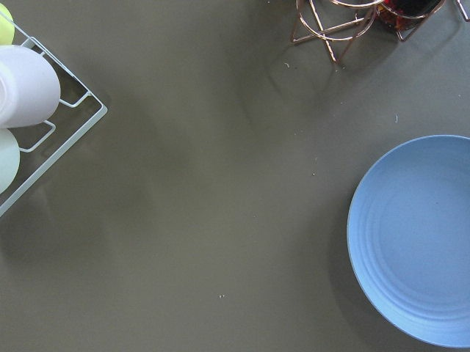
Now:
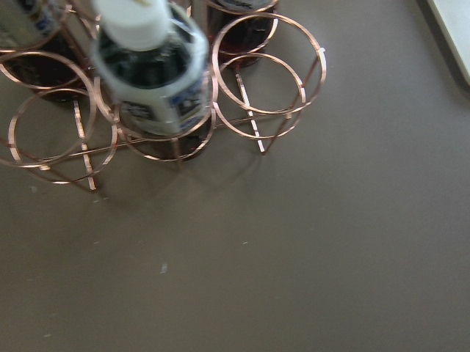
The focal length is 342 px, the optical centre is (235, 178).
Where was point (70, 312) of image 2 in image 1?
[331, 155]
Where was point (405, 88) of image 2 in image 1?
out of view
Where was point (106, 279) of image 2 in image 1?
[354, 128]
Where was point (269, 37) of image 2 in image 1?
out of view
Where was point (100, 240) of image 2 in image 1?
[345, 100]
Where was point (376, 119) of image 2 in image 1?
out of view
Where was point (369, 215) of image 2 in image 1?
out of view
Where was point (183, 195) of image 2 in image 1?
[404, 60]
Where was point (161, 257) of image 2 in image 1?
[395, 110]
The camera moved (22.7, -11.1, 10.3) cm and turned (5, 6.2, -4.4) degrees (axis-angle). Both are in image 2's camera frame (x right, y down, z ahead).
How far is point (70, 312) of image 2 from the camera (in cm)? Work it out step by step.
In image 1: (331, 155)
Lens distortion: small
Corrected for the turn = (331, 155) rotated by (-5, -6.2, 4.4) degrees = (292, 191)
Disparity in x = 292 - 70 = 222 px
Pixels from centre = 292 - 235 = 57 px
Depth = (focal length × move right - pixels from centre × move ahead) / disparity = (342 × 22.7 - 57 × 10.3) / 222 = (7763.4 - 587.1) / 222 = 7176.3 / 222 = 32.3 cm
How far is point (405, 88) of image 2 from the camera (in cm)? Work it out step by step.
In image 1: out of view, so can't triangulate
Depth ≈ 40.7 cm
